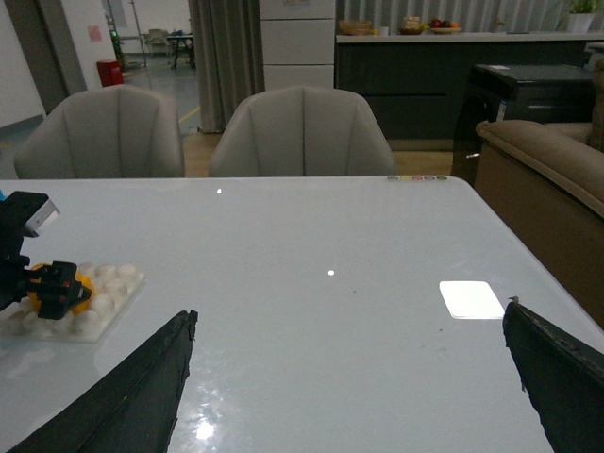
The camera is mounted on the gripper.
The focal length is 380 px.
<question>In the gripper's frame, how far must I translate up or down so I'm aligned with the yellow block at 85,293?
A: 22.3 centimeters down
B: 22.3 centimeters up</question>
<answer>A</answer>
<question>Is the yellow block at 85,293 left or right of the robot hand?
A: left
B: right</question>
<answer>A</answer>
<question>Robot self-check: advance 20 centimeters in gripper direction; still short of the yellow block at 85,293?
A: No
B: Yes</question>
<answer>B</answer>
